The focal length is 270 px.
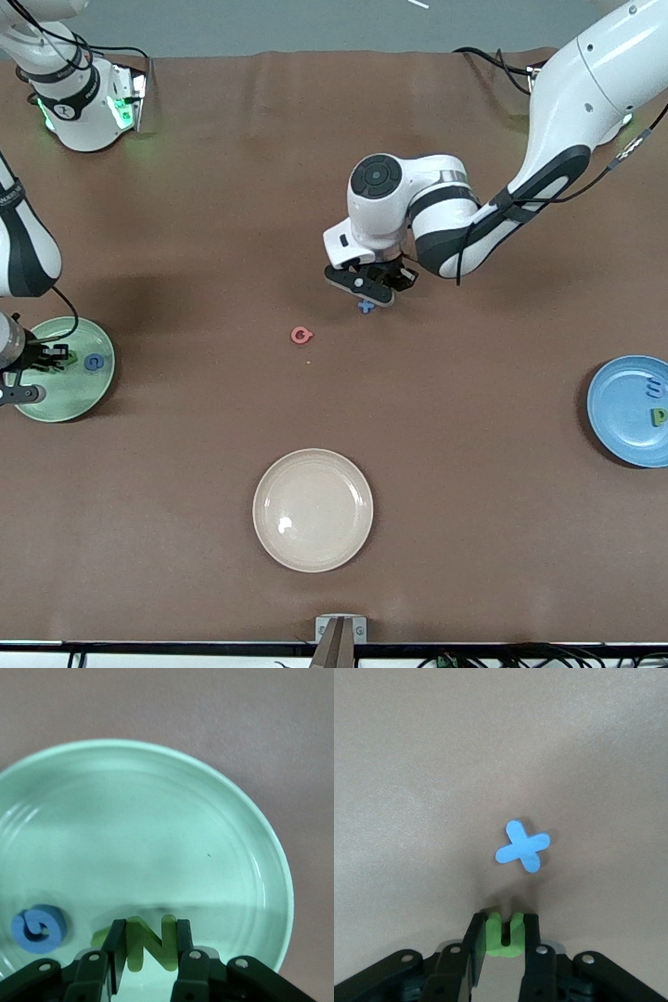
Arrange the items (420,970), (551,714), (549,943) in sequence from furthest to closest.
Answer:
1. (549,943)
2. (551,714)
3. (420,970)

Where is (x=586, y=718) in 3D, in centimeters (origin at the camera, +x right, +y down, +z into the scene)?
(4.3, -5.8, 13.3)

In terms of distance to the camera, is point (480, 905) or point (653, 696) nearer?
point (653, 696)

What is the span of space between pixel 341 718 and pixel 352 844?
69 millimetres

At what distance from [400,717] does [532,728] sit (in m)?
0.07

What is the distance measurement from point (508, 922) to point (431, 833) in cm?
6.7

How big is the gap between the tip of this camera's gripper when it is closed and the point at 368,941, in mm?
85

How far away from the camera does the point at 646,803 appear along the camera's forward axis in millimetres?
135

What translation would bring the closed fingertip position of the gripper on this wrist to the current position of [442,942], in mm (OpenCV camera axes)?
(-38, 1, 2)

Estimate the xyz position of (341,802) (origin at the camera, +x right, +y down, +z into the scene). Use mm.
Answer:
(-90, -18, 160)

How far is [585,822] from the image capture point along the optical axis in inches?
5.59

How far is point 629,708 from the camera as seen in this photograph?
5.07 inches

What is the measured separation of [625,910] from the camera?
5.76 inches

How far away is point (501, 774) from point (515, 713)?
0.03 m

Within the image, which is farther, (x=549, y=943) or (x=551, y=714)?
(x=549, y=943)

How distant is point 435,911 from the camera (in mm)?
163

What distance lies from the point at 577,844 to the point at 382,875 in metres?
0.11

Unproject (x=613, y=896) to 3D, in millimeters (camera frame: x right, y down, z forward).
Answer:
(63, 35, 146)

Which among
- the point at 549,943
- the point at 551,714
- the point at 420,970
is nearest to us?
the point at 420,970

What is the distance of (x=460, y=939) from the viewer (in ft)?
0.54

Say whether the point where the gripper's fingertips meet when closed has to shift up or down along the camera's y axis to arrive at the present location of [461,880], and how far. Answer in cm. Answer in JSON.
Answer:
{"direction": "up", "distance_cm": 3.8}

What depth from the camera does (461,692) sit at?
0.14 meters

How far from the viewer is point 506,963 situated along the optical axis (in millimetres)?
162

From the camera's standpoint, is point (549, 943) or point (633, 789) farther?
point (549, 943)

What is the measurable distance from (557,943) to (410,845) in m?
0.10

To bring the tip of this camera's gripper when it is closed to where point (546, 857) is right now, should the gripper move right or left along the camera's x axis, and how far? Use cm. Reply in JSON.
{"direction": "right", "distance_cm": 2.3}

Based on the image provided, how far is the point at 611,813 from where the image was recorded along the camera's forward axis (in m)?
0.14
